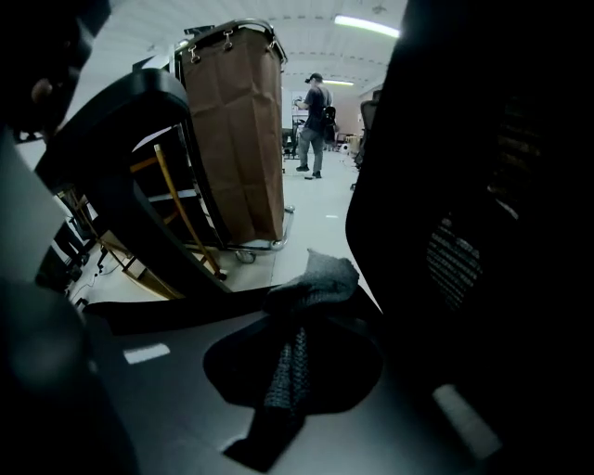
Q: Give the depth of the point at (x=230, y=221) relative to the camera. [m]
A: Roughly 0.608 m.
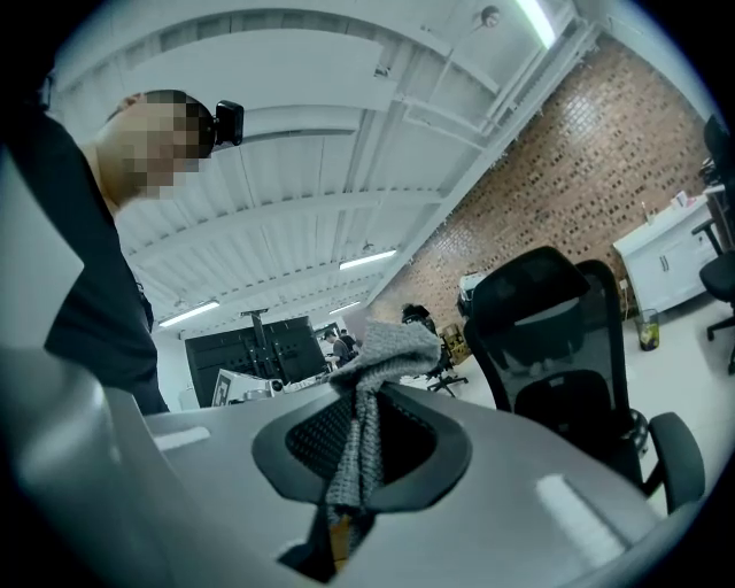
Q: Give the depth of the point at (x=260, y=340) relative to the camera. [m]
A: Roughly 1.266 m.
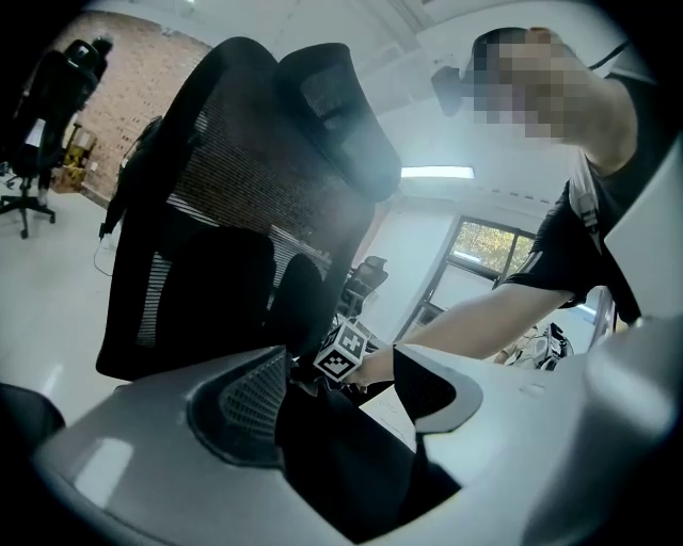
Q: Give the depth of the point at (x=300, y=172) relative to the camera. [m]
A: Roughly 0.252 m.
